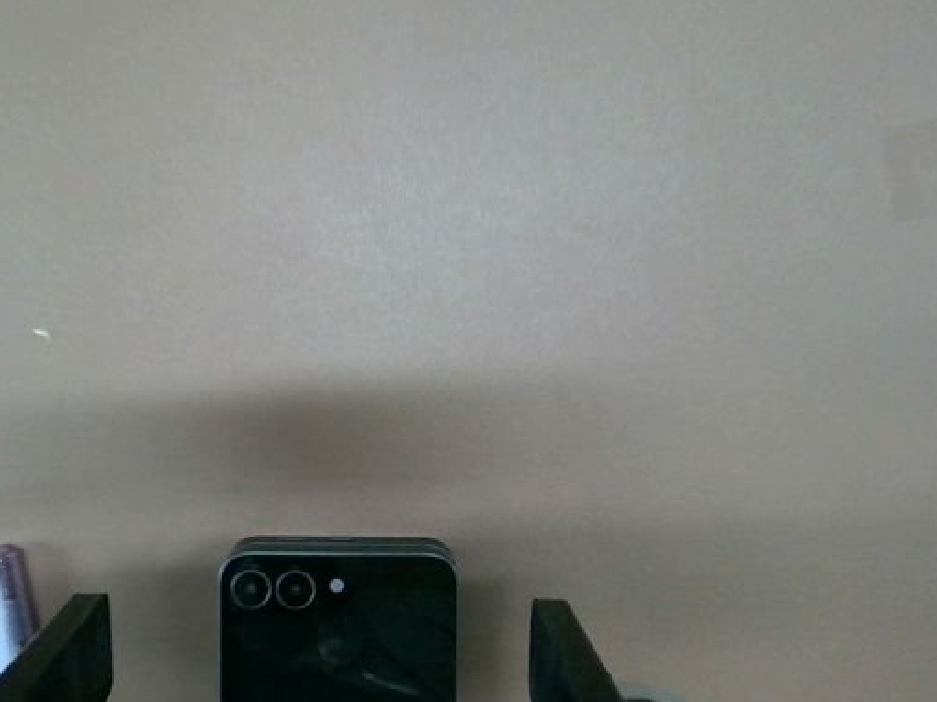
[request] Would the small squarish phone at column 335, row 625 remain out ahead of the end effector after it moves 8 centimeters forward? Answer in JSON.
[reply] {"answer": false}
